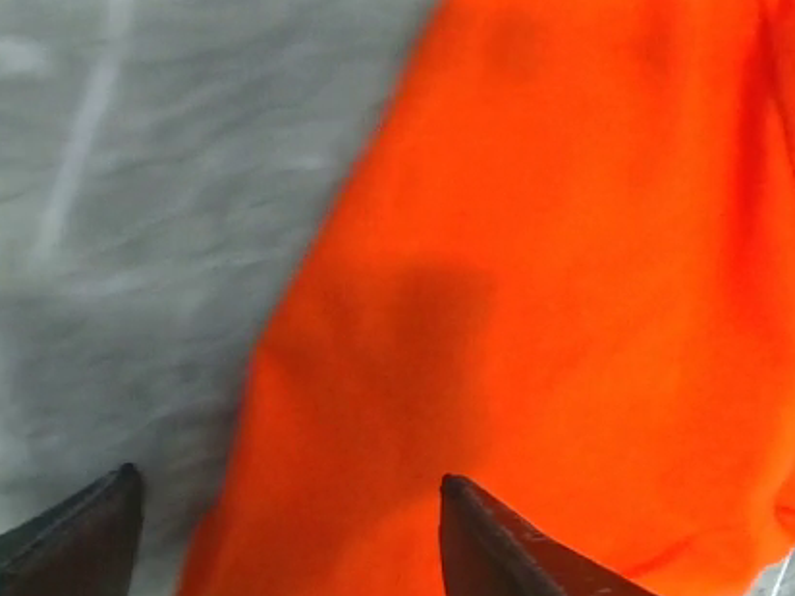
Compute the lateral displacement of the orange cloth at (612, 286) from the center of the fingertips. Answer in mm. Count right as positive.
69
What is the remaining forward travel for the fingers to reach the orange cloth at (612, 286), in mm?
41
